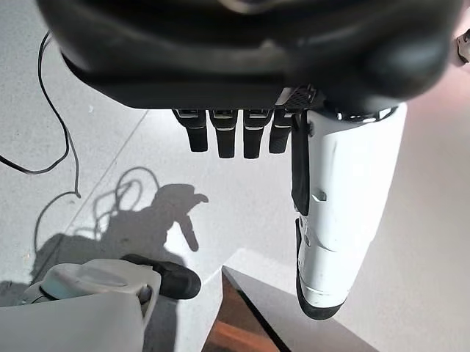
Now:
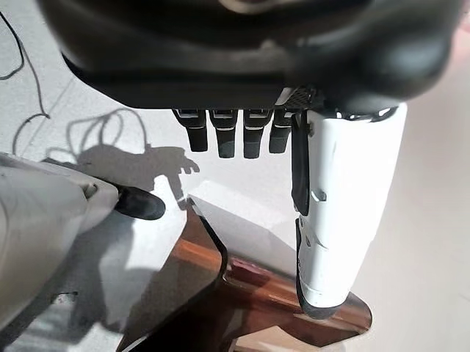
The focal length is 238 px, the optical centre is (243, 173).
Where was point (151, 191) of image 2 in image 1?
[186, 264]
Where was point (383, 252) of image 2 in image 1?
[445, 322]
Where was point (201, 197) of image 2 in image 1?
[237, 268]
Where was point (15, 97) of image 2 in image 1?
[62, 180]
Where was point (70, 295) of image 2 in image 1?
out of view
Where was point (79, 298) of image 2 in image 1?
out of view
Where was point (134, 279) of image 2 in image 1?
out of view
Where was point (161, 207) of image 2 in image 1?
[196, 282]
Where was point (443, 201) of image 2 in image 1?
out of view
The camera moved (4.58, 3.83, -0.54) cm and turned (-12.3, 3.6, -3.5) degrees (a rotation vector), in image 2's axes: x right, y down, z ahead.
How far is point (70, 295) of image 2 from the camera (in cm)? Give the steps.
In image 1: out of view, so can't triangulate
Depth: about 48.7 cm
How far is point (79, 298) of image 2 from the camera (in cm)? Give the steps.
In image 1: out of view, so can't triangulate
Depth: about 49.2 cm
